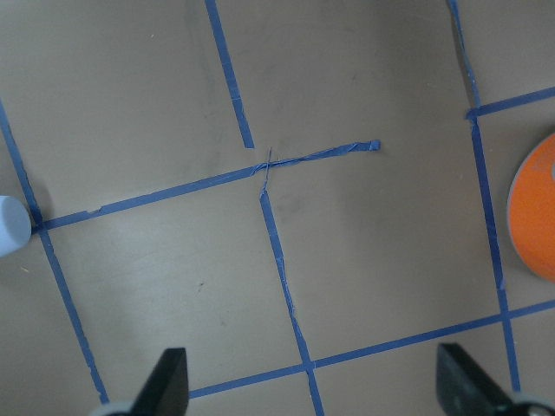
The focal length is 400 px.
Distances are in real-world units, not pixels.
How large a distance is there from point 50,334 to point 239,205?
265mm

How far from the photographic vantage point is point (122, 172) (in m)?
0.433

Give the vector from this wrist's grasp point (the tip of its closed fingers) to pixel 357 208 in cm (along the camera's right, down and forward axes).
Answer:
(7.4, -5.9, 28.1)

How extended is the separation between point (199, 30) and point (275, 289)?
0.945 feet

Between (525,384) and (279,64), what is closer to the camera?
(279,64)

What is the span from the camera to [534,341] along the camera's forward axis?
1.532 feet

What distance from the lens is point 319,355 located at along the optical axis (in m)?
0.467

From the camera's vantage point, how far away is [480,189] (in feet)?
1.442

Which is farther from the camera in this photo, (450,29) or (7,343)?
(7,343)

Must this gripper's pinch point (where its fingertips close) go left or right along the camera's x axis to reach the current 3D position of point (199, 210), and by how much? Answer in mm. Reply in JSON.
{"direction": "left", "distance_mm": 99}

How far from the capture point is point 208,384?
47.2 centimetres

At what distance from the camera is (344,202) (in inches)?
17.34

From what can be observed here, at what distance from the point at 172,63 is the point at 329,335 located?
0.344 m

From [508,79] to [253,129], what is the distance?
27.3cm

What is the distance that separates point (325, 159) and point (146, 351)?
0.986 feet

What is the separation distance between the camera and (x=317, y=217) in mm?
443

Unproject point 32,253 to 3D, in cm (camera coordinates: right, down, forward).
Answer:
(-27.4, 4.9, 44.7)

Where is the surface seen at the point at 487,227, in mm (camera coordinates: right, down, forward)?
(232, 20, 446)

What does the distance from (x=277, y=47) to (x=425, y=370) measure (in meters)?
0.400

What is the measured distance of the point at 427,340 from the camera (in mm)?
466

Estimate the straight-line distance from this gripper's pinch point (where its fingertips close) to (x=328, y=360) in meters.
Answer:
0.333

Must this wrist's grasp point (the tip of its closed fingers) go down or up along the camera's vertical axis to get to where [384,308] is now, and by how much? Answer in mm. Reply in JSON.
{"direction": "down", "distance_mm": 55}

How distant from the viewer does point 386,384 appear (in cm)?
47.4

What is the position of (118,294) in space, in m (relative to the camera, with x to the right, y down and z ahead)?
(-0.181, 0.096, 0.455)

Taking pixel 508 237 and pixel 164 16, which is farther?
pixel 508 237
